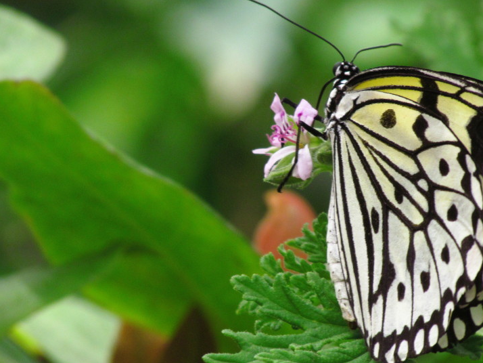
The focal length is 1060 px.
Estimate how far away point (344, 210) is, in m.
0.276
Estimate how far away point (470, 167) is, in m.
0.266
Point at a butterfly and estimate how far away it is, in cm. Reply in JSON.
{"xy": [441, 202], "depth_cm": 26.9}
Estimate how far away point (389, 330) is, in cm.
25.0
